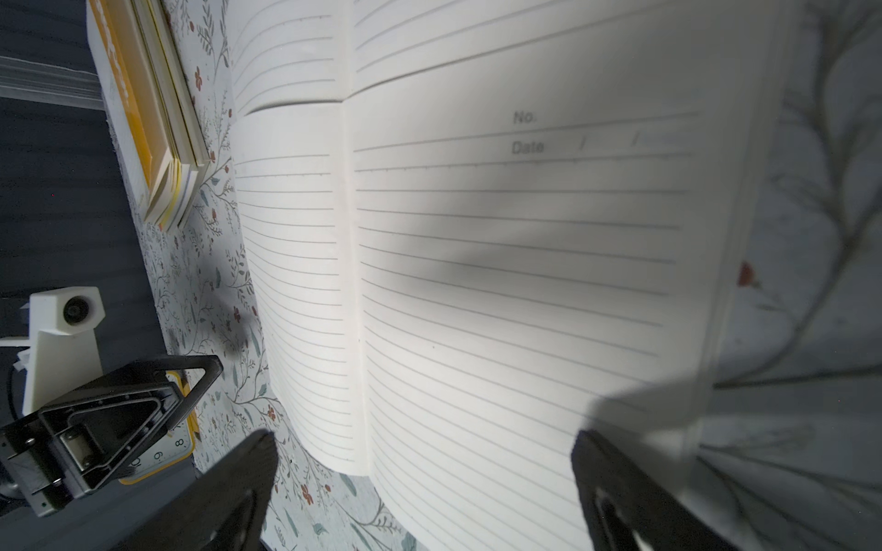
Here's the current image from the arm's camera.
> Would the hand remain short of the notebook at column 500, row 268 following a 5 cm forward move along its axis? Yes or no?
No
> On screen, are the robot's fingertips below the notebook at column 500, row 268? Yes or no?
Yes
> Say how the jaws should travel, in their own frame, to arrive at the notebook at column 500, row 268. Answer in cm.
right by 2.6 / up by 3.8 / forward by 3.9
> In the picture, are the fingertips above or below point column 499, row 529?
Above
